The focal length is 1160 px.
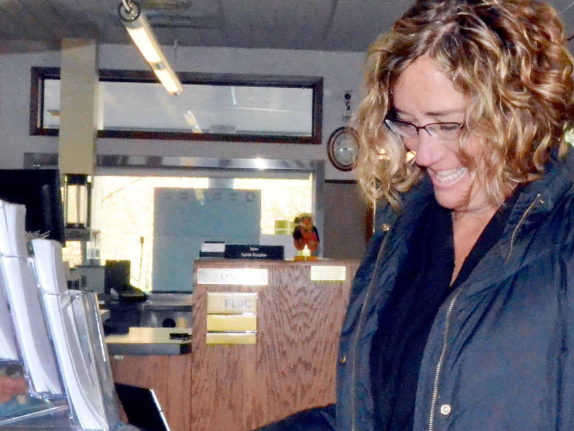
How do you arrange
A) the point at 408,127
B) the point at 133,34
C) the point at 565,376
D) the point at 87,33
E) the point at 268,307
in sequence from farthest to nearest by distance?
the point at 87,33 > the point at 133,34 > the point at 268,307 > the point at 408,127 > the point at 565,376

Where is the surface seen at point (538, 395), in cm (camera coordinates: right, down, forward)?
(31, 22, 139)

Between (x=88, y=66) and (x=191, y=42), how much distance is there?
32.4 inches

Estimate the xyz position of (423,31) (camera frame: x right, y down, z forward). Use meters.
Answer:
(0.19, -0.25, 1.57)

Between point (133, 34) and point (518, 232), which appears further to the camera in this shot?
point (133, 34)

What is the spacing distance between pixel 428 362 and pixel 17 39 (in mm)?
8427

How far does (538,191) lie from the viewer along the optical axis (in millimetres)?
1504

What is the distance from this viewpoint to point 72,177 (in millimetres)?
9444

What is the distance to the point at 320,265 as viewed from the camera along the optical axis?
185 inches

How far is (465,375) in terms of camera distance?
4.65 feet

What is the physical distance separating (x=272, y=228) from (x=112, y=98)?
1.71 m

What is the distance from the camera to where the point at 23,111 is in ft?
32.2

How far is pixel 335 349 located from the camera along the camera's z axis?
4803 millimetres

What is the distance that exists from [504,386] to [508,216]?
0.77 feet

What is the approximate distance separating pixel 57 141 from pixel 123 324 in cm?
283

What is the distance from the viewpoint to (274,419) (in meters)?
4.66

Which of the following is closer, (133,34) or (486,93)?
(486,93)

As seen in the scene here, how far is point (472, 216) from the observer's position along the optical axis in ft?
5.46

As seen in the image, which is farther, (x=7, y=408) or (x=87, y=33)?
(x=87, y=33)

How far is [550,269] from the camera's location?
4.69 ft

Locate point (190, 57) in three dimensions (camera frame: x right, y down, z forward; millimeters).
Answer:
(-779, -1286, 9652)

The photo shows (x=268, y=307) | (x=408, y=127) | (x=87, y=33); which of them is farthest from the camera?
(x=87, y=33)

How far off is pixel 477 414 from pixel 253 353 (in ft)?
10.8
